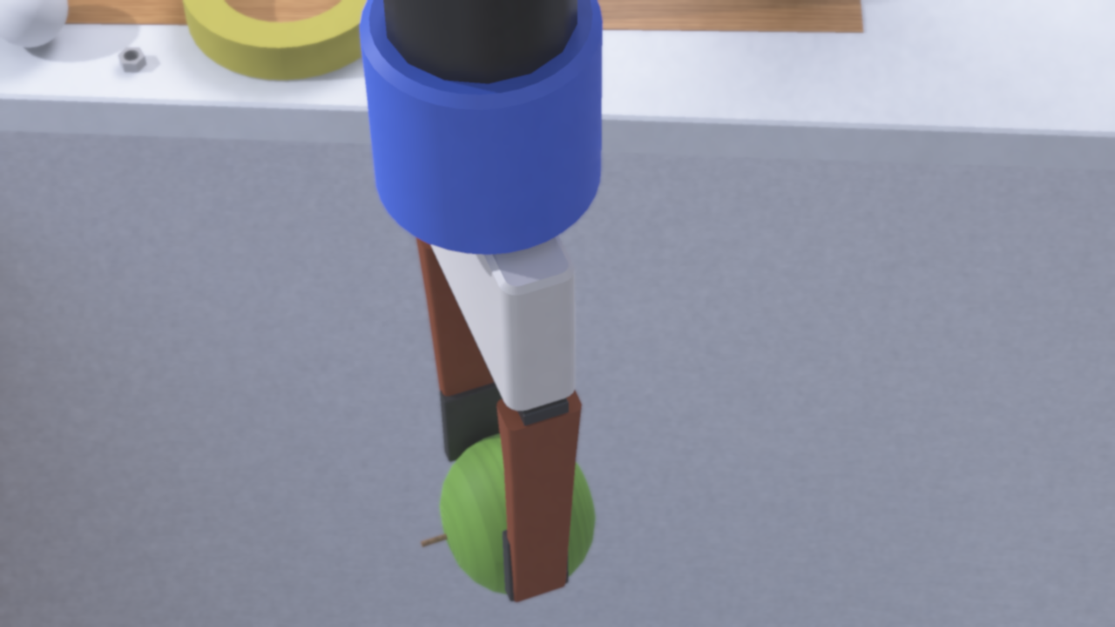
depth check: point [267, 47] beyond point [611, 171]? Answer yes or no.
No.

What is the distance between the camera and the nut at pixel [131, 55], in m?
Depth: 1.19 m.

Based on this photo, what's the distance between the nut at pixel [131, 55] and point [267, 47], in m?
~0.08 m

